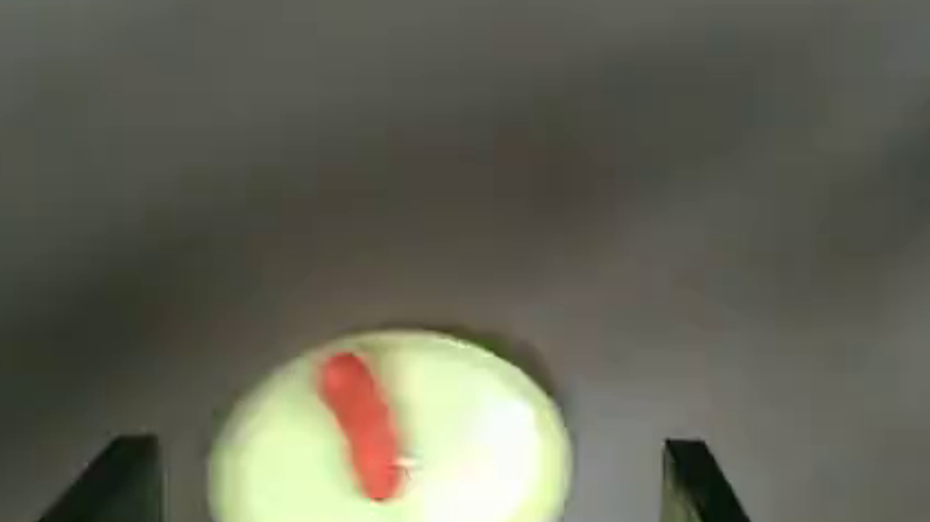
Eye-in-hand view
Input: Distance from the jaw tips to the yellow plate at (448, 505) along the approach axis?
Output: 30.0 centimeters
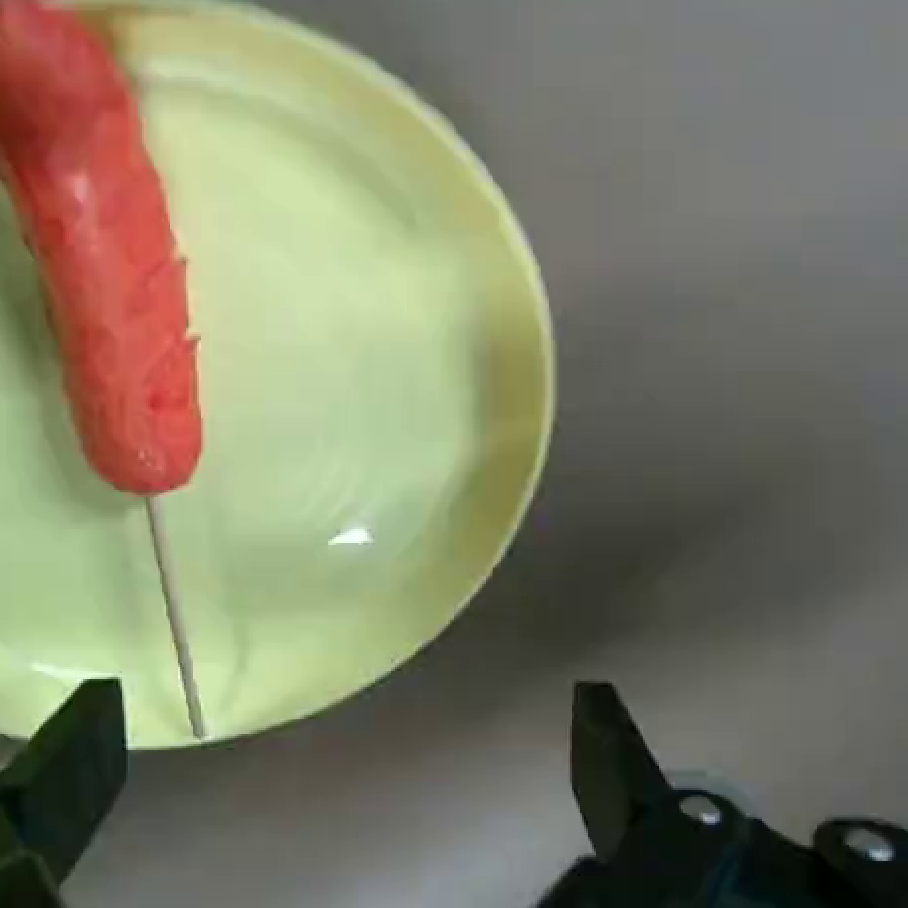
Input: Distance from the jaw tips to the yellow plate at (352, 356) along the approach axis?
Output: 3.7 centimeters
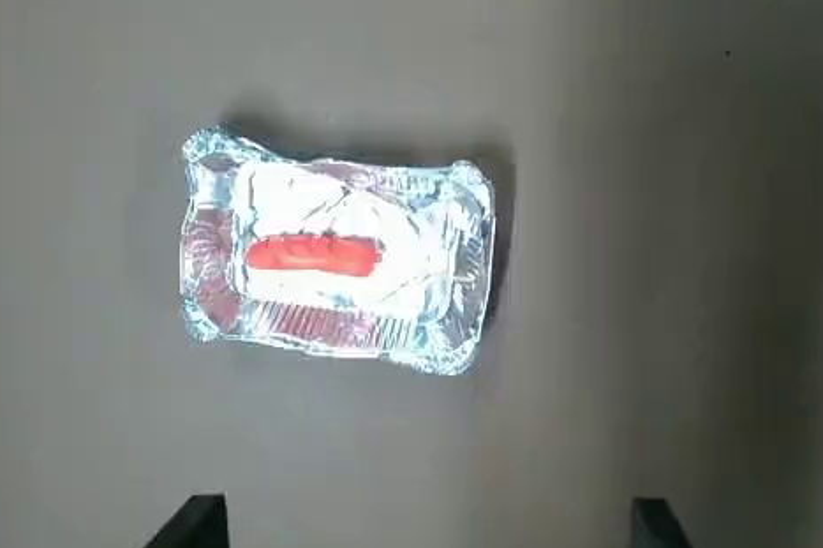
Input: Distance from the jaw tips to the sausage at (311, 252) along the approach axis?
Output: 36.5 centimeters
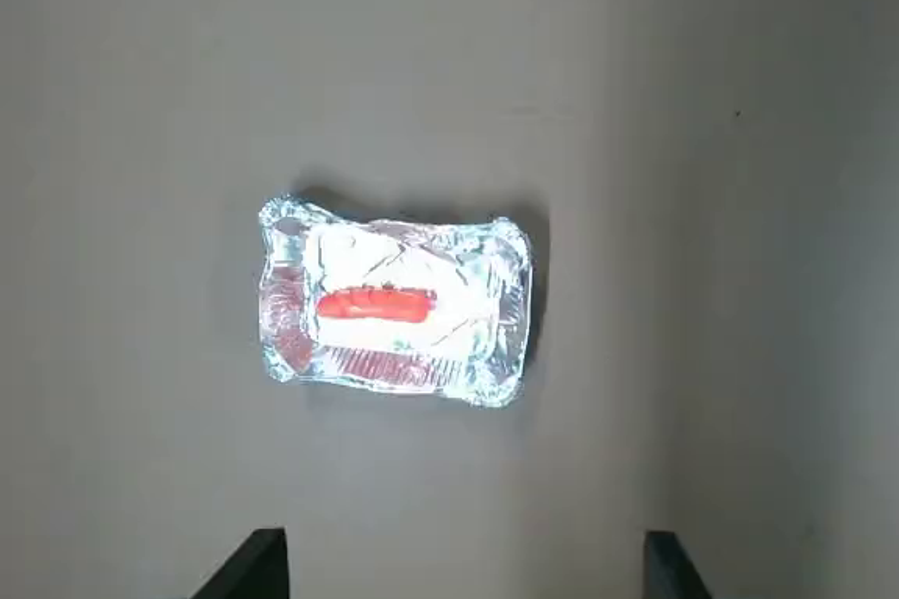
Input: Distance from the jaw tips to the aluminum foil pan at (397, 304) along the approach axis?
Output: 37.4 centimeters
